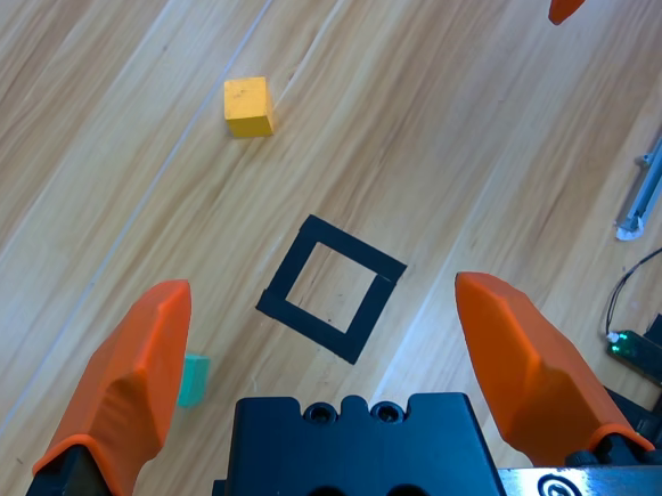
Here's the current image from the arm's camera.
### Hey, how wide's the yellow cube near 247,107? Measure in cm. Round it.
4

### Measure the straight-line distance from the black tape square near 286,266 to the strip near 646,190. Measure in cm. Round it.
32

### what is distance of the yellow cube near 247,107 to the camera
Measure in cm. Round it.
41

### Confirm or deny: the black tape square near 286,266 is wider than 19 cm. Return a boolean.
false

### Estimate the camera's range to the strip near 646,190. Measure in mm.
389

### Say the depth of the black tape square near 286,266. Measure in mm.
420

